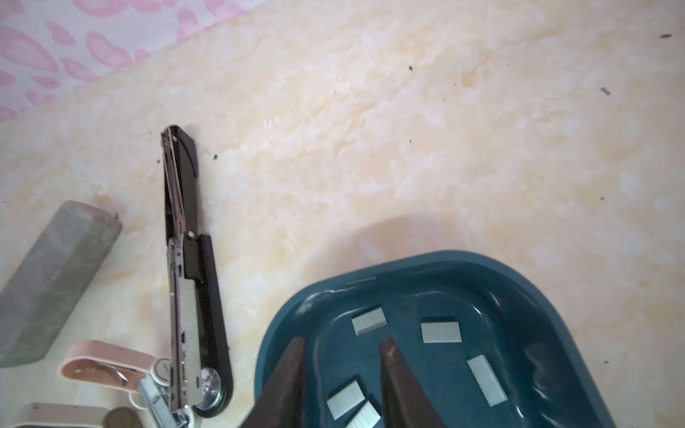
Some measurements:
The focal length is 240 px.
> Should a stitched panorama frame go on the left or right edge to reveal more space on the side of the gripper opposite the black stapler?
Right.
> To shift a zoomed-in viewing window from the staples over to the black stapler, would the window move right or left?
Left.
